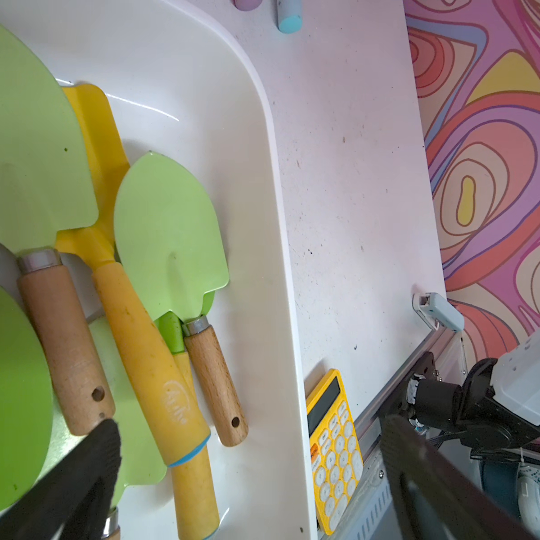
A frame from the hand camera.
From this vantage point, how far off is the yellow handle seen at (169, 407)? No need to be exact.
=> 142 millimeters
